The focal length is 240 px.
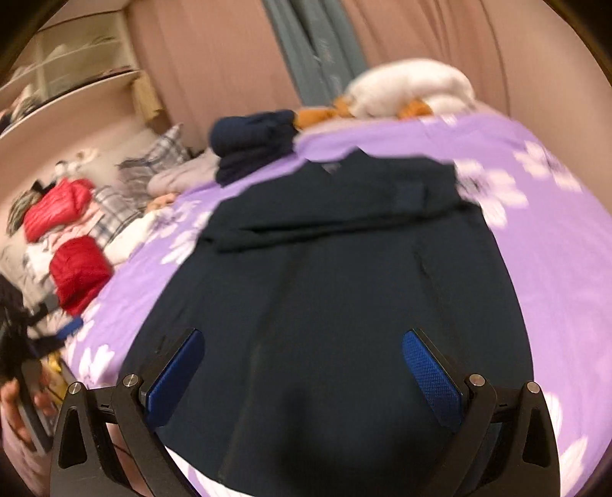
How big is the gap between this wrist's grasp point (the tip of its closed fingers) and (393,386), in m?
0.092

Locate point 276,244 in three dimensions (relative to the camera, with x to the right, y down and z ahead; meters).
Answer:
(-0.045, -0.026, 0.361)

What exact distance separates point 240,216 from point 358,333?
323 millimetres

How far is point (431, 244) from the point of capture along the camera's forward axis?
25.4cm

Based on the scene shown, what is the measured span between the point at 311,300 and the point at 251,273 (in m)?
0.114

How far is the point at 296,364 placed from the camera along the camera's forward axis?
19.2cm

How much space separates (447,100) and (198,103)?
4.731 ft

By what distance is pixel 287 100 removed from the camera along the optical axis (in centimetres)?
115.8

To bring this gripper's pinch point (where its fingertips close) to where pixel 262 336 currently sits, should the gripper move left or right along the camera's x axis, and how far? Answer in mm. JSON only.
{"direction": "left", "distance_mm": 44}

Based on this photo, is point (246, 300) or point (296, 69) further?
point (296, 69)

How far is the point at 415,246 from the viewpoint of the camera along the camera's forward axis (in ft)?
0.853

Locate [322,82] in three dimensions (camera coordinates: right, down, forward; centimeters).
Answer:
(9.8, -101.9, 105.9)

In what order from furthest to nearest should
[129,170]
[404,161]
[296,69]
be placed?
[296,69], [129,170], [404,161]

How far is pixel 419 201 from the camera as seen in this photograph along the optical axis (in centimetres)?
30.1

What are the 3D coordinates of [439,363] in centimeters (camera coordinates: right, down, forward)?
(5.2, 4.0, 7.5)

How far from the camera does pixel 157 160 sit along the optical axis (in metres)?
1.018

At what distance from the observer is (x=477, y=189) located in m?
0.334

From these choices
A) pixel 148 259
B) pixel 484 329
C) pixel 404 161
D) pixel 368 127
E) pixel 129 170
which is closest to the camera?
pixel 484 329

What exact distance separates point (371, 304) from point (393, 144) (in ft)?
1.854

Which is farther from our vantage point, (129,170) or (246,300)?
(129,170)

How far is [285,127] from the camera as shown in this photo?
2.281 feet

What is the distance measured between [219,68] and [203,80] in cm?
13.5

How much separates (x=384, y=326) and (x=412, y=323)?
0.025 meters

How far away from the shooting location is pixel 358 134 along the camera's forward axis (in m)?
0.624

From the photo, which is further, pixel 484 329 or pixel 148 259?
pixel 148 259

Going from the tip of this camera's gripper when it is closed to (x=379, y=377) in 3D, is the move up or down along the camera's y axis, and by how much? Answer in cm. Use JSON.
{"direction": "down", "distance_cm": 5.4}

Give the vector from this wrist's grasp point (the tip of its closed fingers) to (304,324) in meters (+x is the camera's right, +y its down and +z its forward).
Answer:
(-0.002, 0.024, 0.094)
